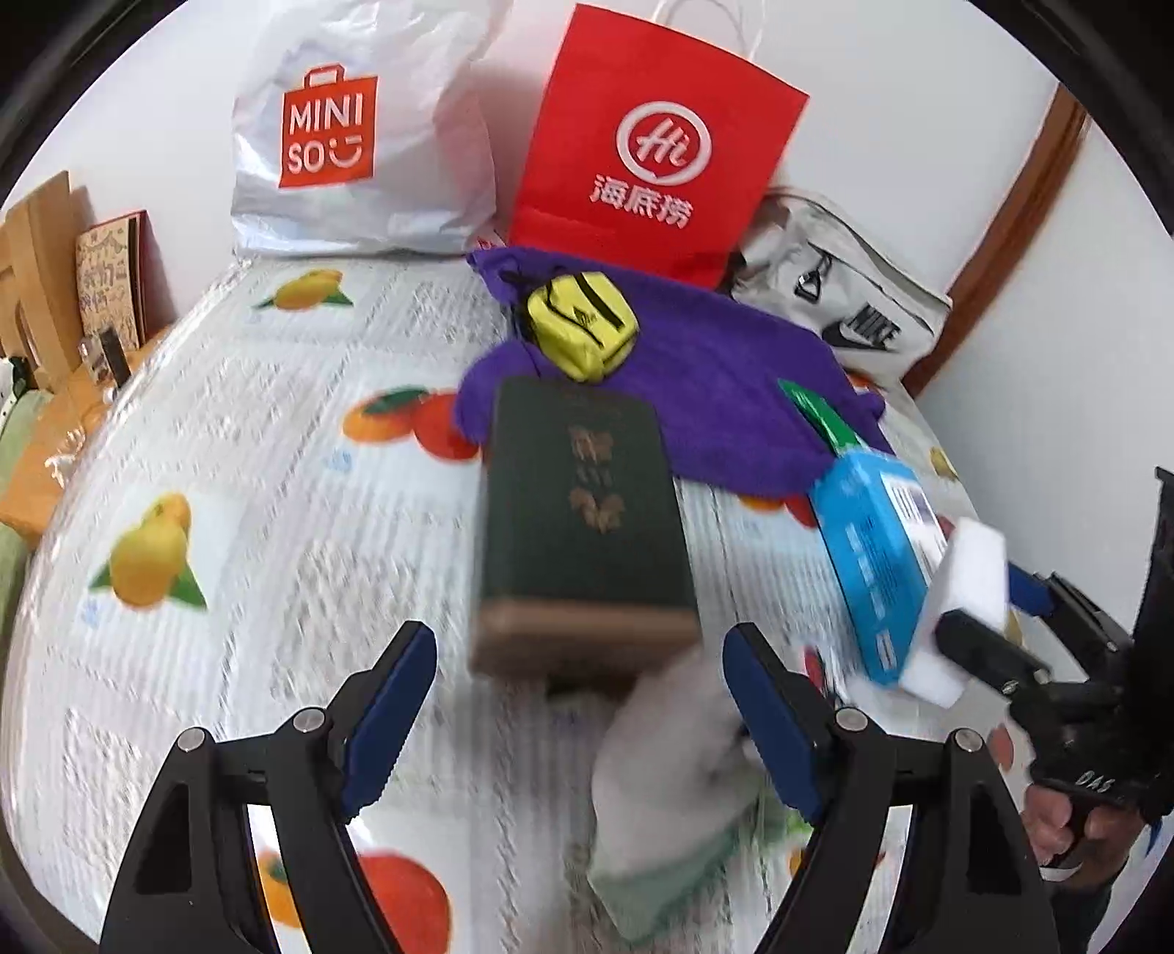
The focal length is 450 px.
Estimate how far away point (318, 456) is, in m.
0.210
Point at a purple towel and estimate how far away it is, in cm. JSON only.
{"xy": [706, 359], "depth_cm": 36.7}
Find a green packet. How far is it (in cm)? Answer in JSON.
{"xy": [821, 415], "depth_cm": 36.1}
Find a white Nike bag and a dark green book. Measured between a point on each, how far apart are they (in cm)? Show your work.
White Nike bag: pixel (813, 269), depth: about 40.4 cm
Dark green book: pixel (585, 558), depth: about 15.2 cm
Difference in the image plane: about 38.6 cm
Depth difference = 40.4 - 15.2 = 25.2 cm
Total distance = sqrt(difference in the image plane^2 + depth difference^2) = sqrt(38.6^2 + 25.2^2) = 46.1 cm
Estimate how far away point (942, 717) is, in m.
0.231
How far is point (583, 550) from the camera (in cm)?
15.4
